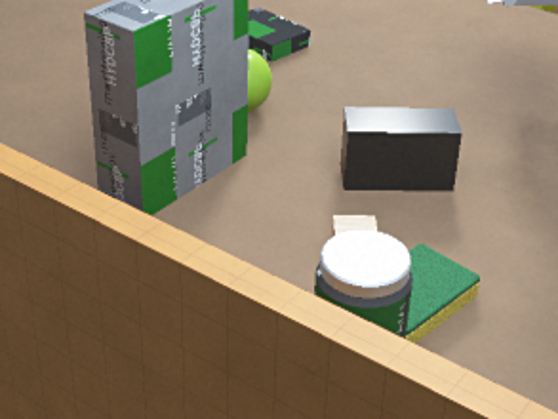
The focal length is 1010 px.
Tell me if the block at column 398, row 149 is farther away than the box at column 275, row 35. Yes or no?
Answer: No.
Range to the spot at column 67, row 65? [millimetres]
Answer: 1298
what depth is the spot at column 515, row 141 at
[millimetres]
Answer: 1173
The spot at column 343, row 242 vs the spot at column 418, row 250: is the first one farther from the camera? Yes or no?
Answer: No.
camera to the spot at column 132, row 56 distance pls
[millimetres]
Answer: 918
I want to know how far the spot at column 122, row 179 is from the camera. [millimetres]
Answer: 1012
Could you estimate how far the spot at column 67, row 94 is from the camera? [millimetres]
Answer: 1236
